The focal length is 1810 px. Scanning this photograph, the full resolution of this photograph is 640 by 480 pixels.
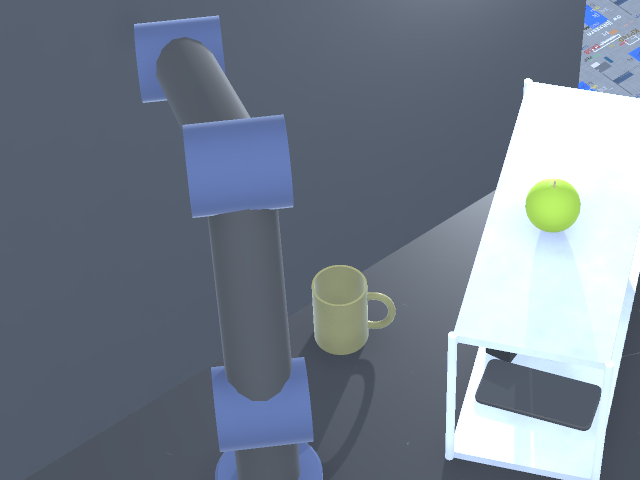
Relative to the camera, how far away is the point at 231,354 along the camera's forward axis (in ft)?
6.75

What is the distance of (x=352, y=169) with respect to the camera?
9.502ft

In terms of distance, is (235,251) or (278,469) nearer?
(235,251)

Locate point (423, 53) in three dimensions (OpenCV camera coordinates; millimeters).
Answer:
(162, -293, 2839)

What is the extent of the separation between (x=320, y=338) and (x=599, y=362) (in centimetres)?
45.4

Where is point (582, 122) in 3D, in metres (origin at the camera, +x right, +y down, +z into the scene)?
(0.340, -0.152, 2.342)

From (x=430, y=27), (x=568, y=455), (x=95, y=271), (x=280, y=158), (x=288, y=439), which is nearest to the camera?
(x=280, y=158)

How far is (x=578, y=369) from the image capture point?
7.706 ft

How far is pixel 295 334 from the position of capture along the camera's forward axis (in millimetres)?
2423

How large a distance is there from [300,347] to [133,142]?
15.08 inches

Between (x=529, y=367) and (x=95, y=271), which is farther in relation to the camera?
(x=95, y=271)

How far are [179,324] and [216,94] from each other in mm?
827

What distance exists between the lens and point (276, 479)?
7.135 feet

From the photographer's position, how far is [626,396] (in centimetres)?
233.1

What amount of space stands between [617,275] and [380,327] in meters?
0.37

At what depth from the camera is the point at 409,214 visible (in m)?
3.08

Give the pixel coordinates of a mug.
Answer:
(344, 309)

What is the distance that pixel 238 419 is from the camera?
6.814ft
